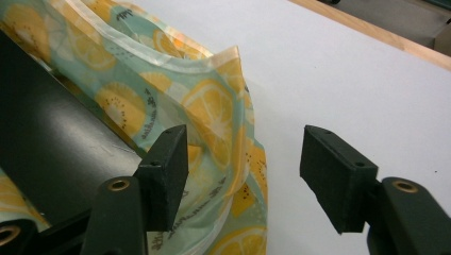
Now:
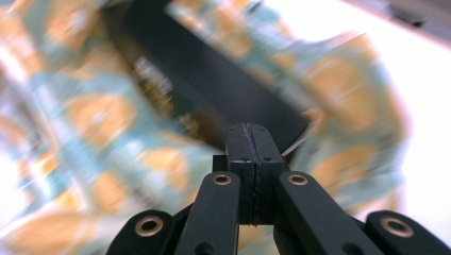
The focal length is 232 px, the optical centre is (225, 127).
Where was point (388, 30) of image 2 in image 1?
[305, 17]
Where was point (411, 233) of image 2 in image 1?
on the gripper
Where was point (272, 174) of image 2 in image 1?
on the gripper
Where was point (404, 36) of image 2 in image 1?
[320, 23]
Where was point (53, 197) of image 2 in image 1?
out of view
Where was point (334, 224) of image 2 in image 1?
on the gripper
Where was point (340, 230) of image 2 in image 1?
on the gripper
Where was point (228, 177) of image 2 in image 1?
on the gripper
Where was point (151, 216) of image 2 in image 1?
on the gripper
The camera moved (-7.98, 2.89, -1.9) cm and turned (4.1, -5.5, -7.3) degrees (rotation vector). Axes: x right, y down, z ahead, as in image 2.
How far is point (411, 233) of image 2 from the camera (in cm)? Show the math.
In image 1: it moves with the camera, so can't triangulate
Depth ≈ 5.2 cm
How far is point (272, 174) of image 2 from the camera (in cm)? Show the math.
In image 1: it moves with the camera, so can't triangulate
Depth ≈ 7.7 cm
